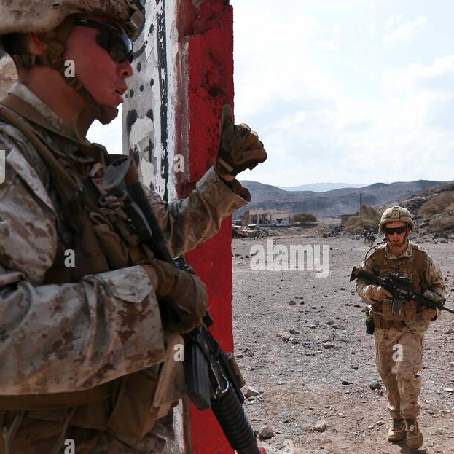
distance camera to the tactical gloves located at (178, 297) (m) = 0.99
